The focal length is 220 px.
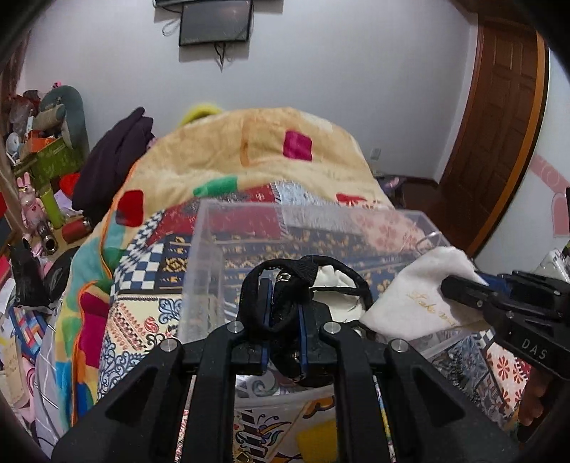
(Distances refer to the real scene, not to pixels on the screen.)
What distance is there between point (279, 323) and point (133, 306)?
6.71 inches

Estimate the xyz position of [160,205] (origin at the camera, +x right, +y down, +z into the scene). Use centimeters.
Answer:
(-28.0, -5.5, 43.2)

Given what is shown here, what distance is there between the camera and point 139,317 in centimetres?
16.0

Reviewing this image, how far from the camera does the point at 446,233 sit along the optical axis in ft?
4.501

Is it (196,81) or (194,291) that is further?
(196,81)

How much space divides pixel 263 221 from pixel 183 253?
0.112m

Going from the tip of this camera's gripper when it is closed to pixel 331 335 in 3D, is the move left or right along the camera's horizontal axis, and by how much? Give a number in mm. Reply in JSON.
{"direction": "right", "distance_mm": 17}

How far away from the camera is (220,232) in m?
0.204

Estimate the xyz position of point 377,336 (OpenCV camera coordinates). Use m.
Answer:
(0.072, 0.083, 0.146)

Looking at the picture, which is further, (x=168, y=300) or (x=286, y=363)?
(x=168, y=300)

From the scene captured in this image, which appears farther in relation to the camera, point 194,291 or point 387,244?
point 387,244

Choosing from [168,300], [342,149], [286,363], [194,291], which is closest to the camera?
[286,363]

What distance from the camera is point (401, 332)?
0.442ft

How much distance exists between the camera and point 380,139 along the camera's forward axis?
1517 millimetres

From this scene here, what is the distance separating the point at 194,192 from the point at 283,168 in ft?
0.687

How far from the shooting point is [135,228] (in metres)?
0.413

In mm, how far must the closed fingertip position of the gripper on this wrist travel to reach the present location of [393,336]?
94

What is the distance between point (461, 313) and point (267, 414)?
166 millimetres

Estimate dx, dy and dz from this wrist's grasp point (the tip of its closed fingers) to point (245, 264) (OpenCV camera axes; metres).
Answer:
(-0.042, 0.003, 0.102)

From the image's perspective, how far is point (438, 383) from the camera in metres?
0.043

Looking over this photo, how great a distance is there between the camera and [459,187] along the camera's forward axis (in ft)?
5.091

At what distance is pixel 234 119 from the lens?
552 millimetres

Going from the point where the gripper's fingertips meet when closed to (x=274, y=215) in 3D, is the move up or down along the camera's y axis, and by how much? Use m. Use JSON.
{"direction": "up", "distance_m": 0.048}

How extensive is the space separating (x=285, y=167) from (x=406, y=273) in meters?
0.404

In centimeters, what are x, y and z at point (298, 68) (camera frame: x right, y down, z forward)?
(7.9, -99.5, 108.0)

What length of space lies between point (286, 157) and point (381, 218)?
0.381 meters

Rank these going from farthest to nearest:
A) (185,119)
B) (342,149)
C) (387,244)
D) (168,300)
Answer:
(185,119)
(342,149)
(387,244)
(168,300)
